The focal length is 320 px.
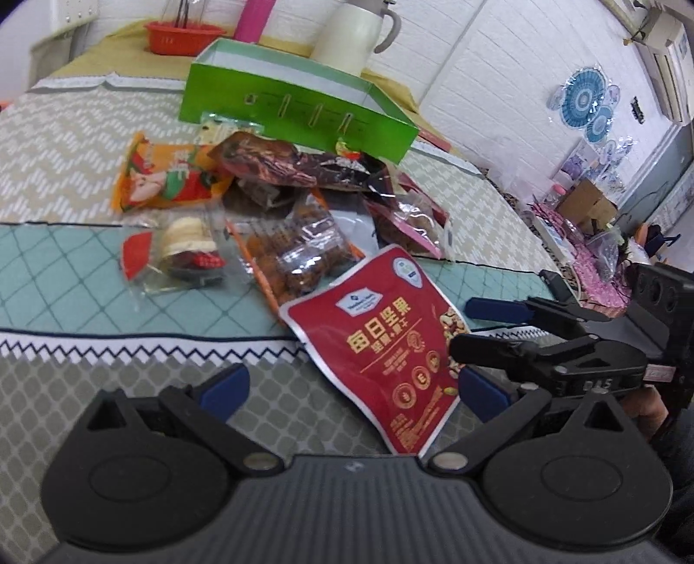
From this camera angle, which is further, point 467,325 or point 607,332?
point 467,325

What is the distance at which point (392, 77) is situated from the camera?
0.764m

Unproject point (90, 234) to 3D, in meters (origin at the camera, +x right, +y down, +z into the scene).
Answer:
(-0.170, -0.034, 0.150)

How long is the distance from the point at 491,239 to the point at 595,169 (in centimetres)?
152.5

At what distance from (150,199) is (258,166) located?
7.9 centimetres

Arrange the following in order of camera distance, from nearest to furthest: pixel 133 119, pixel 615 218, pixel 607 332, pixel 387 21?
pixel 607 332 < pixel 133 119 < pixel 387 21 < pixel 615 218

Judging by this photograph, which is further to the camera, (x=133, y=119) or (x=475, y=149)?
(x=475, y=149)

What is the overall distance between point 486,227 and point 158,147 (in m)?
0.410

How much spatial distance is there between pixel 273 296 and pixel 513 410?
0.137m

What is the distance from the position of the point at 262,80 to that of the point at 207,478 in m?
0.332

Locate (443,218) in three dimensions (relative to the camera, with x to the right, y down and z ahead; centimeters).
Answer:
(7.5, -6.0, 27.2)

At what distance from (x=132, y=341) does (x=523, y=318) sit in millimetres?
275

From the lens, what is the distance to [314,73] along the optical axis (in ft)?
1.350

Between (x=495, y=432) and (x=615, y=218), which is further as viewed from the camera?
(x=615, y=218)

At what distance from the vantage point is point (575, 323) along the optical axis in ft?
0.668

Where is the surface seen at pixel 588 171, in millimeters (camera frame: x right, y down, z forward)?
(1209, -612, 1294)

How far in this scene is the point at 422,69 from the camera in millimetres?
762

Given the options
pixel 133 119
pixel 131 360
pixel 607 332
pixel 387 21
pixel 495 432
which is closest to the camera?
pixel 495 432

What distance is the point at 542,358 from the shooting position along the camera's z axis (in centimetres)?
15.1

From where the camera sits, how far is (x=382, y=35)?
0.654m

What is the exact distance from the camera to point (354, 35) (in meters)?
0.550

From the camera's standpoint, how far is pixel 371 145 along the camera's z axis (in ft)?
1.182

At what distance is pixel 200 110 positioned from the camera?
26.8cm
